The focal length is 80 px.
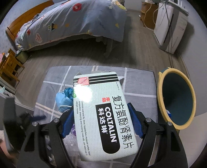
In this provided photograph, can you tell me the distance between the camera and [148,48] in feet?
2.254

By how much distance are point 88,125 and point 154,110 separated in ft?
0.780

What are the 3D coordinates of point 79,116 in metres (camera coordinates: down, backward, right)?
(0.040, -0.090, -0.029)

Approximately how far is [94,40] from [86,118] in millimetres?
915

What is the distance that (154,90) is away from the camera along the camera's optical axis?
24.8 cm

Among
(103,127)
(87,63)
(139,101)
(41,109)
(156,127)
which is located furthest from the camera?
(87,63)

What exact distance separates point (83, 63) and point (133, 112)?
0.638m

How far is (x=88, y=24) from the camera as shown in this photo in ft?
1.389

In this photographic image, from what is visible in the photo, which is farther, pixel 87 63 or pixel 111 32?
pixel 87 63

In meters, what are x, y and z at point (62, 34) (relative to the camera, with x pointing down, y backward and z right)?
(-0.459, -0.556, -0.364)

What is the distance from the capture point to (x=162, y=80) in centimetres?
22.8

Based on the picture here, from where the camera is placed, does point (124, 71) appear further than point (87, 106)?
Yes

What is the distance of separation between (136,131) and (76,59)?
74.2 cm

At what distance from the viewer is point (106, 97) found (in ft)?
0.339

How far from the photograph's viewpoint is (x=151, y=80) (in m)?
0.269

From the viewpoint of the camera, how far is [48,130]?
0.180 ft

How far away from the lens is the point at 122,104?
0.319 feet
